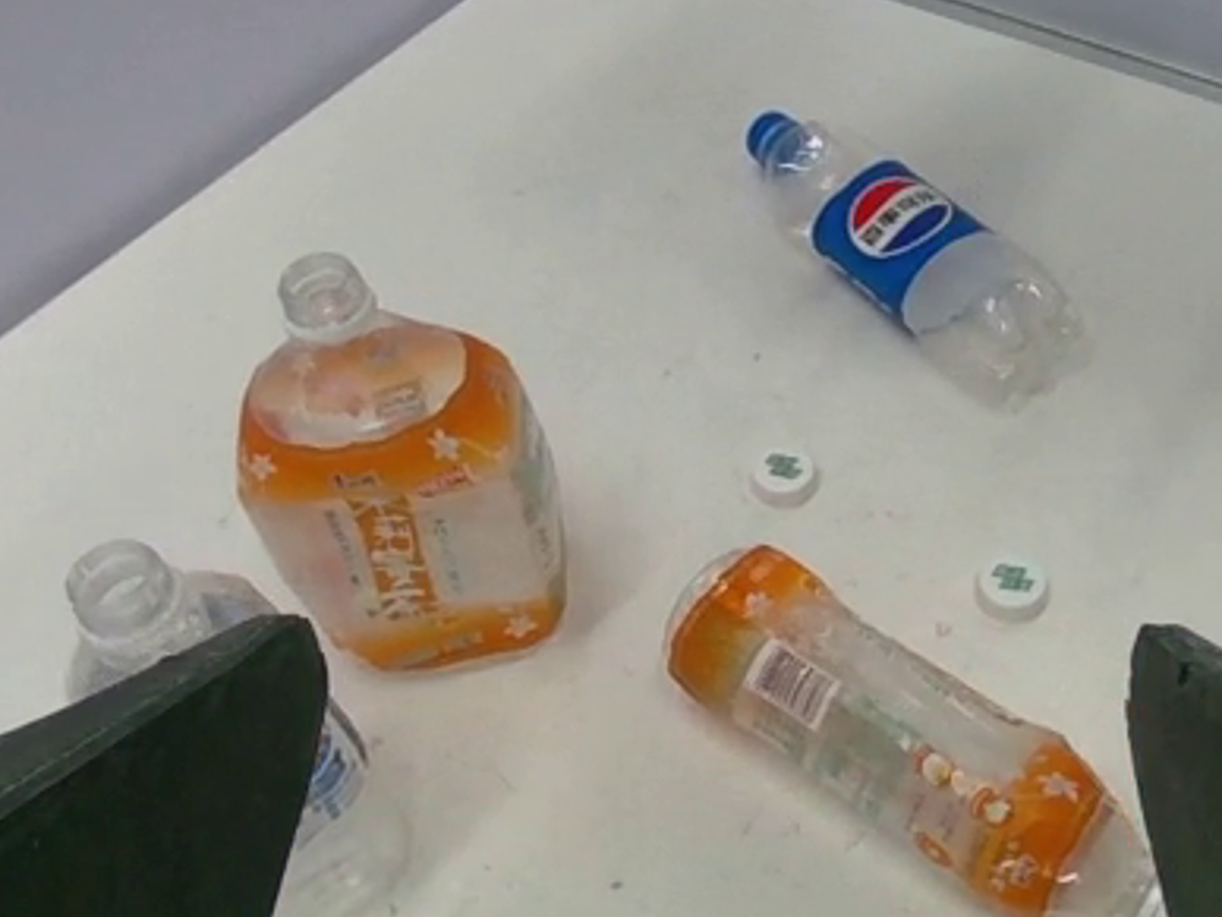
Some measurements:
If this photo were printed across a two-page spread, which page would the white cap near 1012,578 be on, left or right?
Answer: right
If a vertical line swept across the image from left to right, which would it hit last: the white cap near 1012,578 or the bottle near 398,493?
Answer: the white cap
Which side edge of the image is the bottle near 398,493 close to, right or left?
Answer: left
